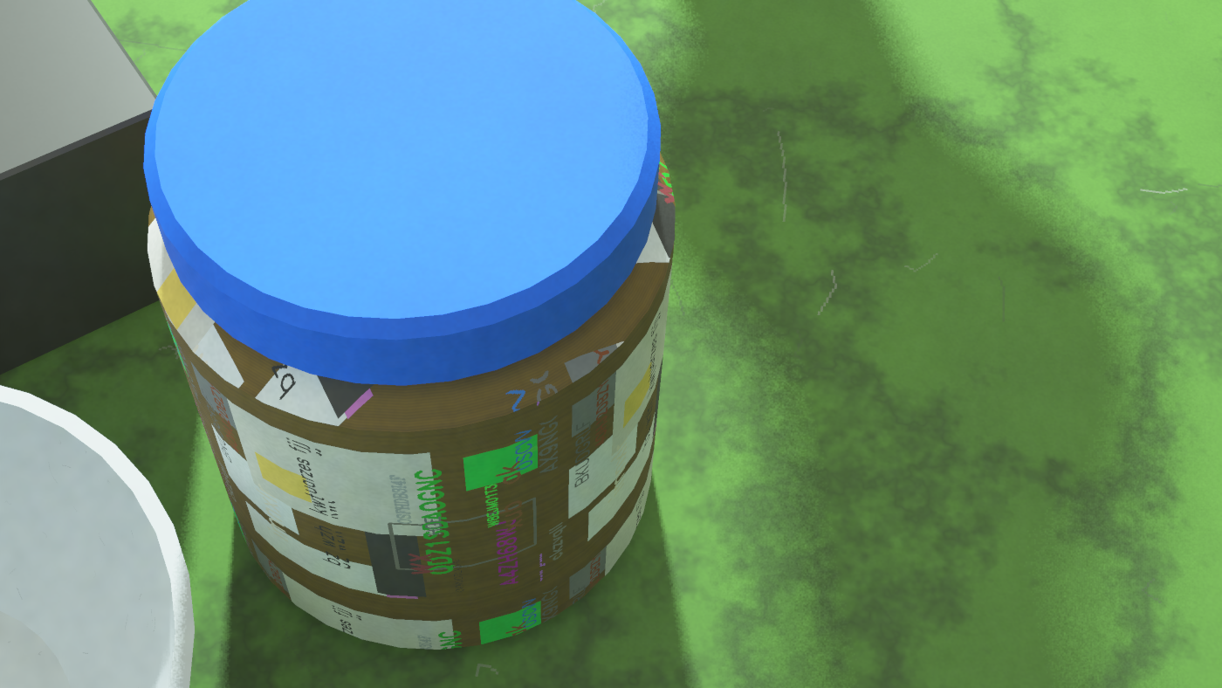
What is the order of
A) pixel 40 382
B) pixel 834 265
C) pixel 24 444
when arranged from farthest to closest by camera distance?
pixel 834 265 → pixel 40 382 → pixel 24 444

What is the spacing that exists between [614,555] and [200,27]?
178 millimetres

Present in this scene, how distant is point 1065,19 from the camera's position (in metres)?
0.39

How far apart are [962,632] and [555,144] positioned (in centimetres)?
13.0

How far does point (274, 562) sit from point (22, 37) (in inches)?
4.54

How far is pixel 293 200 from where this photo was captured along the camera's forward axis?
0.22m

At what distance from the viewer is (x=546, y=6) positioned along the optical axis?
0.24 meters

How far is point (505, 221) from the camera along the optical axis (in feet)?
0.71

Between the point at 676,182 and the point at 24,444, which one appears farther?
the point at 676,182

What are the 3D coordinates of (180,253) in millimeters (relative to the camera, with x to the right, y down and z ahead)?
(-59, -12, 213)

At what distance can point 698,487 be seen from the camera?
30.8 centimetres

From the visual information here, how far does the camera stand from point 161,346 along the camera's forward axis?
32.3 cm

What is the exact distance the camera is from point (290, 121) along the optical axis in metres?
0.23

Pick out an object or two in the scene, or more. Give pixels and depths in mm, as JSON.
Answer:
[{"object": "jar", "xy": [418, 300], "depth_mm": 207}]

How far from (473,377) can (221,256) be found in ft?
0.13

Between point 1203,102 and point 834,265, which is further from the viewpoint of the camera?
point 1203,102

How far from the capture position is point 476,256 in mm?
212

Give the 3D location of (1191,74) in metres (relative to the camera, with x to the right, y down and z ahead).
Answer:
(0.141, -0.065, 0.378)
